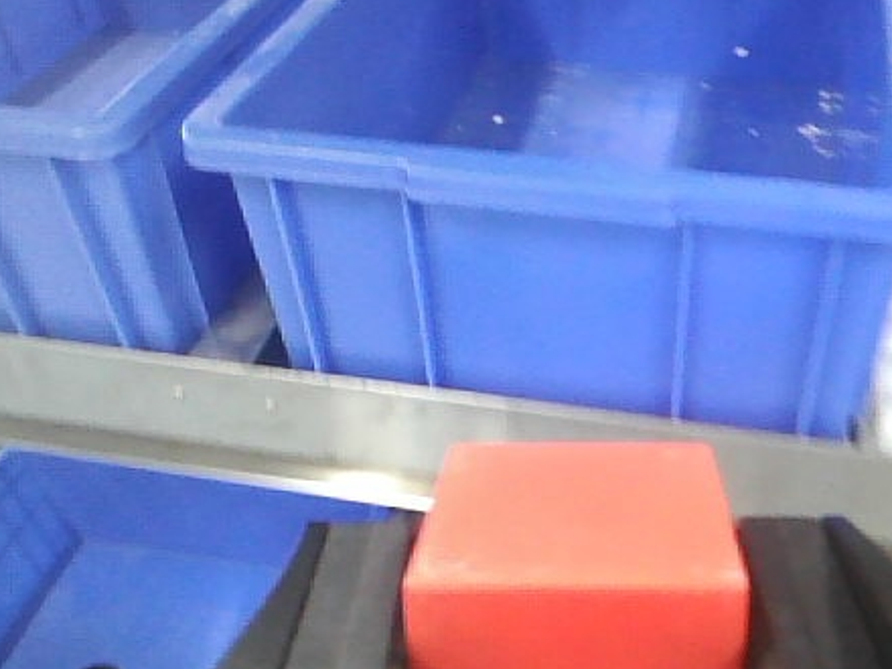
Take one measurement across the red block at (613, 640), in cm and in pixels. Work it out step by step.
Actual size ≈ 3.1 cm
Edge pixels: (408, 640), (745, 640)
Size in the image = 745 - 408 = 337 px
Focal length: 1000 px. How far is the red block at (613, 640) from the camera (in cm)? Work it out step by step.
Distance from the camera = focal length · actual size / size in the image = 1000 · 3.1 / 337 = 9.2 cm
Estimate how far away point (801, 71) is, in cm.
83.7
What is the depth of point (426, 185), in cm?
45.0
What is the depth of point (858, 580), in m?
0.094
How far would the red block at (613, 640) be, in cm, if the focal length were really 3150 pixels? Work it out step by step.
Distance from the camera = focal length · actual size / size in the image = 3150 · 3.1 / 337 = 29.0 cm
